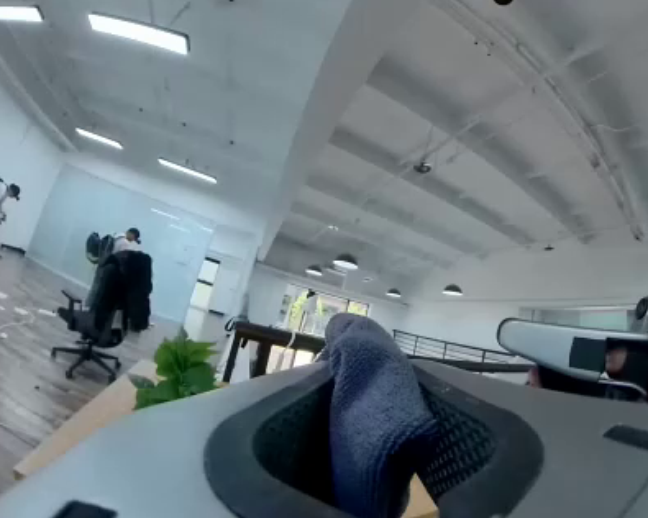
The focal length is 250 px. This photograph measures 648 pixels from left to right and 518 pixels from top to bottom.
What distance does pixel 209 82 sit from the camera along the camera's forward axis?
3066 millimetres

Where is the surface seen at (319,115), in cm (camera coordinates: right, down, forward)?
(-4.7, -79.9, 126.2)

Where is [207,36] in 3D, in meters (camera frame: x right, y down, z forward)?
(-1.521, -2.619, 2.266)

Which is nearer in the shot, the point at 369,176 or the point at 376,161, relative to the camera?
the point at 376,161

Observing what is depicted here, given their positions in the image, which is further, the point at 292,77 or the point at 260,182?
the point at 260,182

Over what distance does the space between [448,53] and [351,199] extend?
3530 millimetres

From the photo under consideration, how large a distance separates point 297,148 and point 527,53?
2.079m

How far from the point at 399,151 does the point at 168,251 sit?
514.0 centimetres

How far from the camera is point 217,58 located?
259.2 centimetres

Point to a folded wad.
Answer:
(376, 428)

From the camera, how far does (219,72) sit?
2.846 metres

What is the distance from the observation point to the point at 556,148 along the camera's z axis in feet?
6.985

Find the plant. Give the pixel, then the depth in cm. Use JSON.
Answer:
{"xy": [179, 368], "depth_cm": 49.3}

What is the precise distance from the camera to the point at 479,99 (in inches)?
81.07

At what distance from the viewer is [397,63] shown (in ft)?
6.720

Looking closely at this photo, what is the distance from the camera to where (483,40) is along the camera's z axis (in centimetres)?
127.3

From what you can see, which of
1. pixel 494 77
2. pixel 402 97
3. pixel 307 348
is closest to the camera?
pixel 307 348

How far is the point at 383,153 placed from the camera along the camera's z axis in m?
3.746

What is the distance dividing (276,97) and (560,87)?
3425 mm
